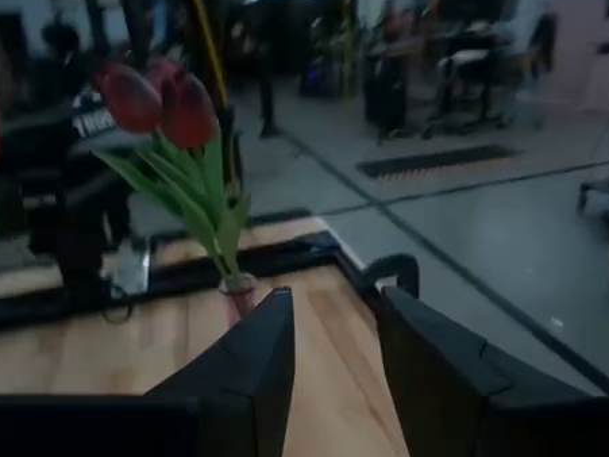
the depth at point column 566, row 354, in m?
1.68 meters
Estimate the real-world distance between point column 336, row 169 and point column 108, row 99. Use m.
3.56 meters
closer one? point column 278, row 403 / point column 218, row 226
point column 278, row 403
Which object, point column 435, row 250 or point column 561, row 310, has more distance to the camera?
point column 435, row 250
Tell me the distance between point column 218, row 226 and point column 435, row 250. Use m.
2.29 meters
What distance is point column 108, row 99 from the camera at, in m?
0.27 meters
